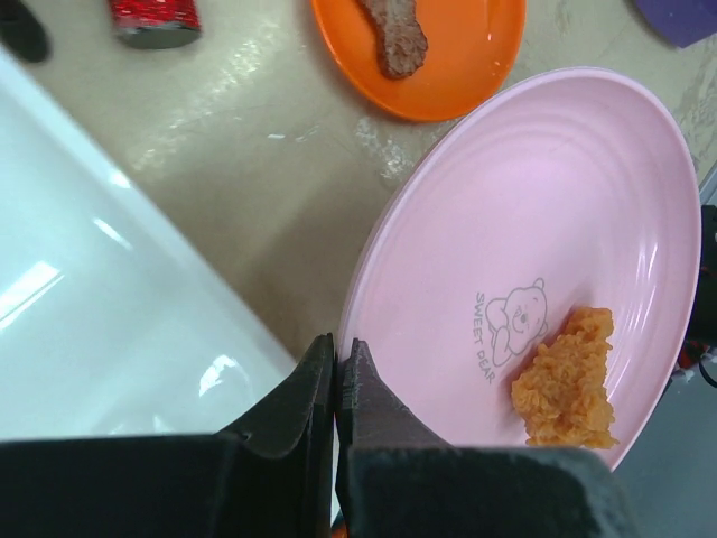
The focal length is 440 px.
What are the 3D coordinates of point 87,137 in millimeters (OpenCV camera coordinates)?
(-140, -68, 217)

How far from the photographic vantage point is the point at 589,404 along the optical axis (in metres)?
0.180

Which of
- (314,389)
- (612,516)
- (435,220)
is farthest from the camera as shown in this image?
(435,220)

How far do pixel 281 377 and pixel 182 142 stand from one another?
0.495 feet

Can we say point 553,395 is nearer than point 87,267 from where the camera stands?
Yes

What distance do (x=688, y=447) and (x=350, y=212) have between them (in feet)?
1.604

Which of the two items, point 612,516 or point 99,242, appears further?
point 99,242

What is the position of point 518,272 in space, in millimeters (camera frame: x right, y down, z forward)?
(65, 0, 185)

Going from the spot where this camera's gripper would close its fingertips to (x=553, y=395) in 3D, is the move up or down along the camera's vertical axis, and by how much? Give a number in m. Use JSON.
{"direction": "down", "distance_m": 0.029}

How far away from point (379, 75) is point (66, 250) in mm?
202

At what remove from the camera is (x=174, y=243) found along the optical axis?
231 millimetres

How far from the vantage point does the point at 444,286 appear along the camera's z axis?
165 mm

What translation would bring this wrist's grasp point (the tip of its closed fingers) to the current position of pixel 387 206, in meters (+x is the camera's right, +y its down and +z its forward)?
(0.014, -0.043, -0.023)

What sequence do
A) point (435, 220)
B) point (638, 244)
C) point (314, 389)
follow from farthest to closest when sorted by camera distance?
1. point (638, 244)
2. point (435, 220)
3. point (314, 389)

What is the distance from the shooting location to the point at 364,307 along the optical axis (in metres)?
0.143

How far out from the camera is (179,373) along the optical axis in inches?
10.01

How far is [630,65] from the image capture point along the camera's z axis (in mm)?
363

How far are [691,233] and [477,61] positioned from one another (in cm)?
17.1

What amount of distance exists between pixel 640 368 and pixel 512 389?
0.269 feet

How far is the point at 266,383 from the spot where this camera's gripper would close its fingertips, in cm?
14.3

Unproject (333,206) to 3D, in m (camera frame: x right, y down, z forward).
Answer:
(-0.021, -0.042, 0.279)

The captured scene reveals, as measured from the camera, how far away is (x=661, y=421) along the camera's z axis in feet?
1.508

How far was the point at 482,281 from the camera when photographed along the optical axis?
176 millimetres

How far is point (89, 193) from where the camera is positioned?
218 mm

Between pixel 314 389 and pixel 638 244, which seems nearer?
pixel 314 389

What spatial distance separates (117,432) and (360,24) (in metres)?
0.277

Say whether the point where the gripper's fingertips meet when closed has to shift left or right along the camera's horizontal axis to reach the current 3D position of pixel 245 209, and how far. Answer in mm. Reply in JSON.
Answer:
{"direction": "left", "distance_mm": 62}
